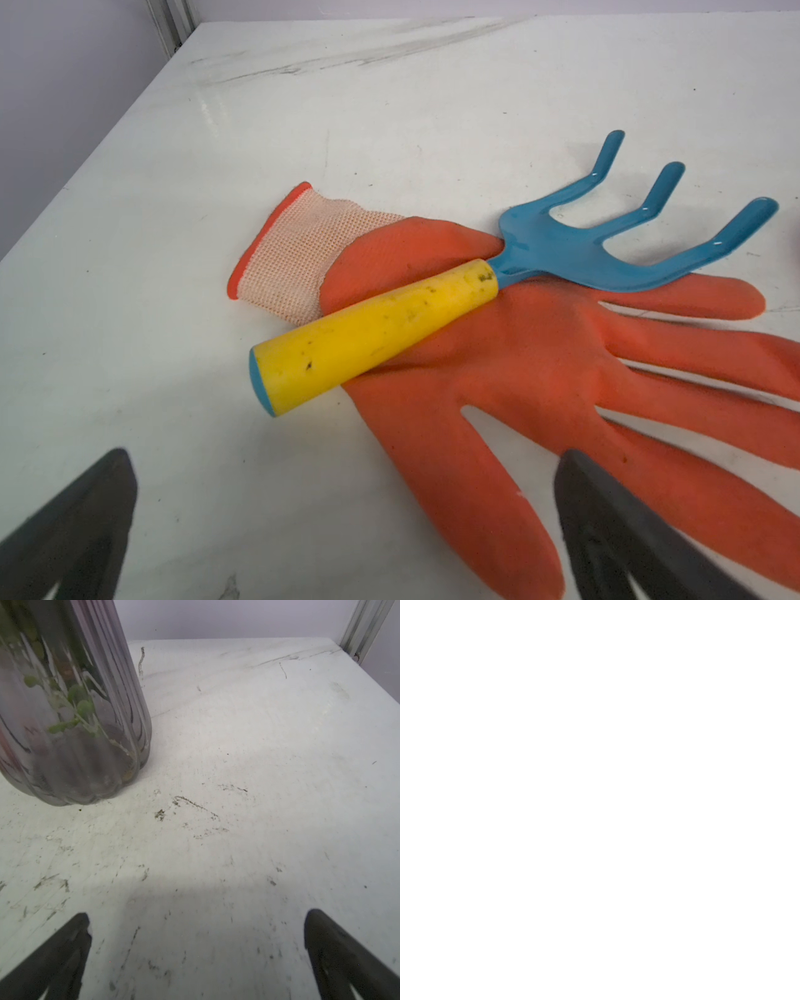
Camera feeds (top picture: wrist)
Query: Follow the gripper's pointing line: does it get within 3 centimeters of the orange glove at (x=539, y=385)?
Result: No
Query: What's the along-axis gap between the gripper tips and the orange glove at (x=539, y=385)?
Result: 4.5 centimeters
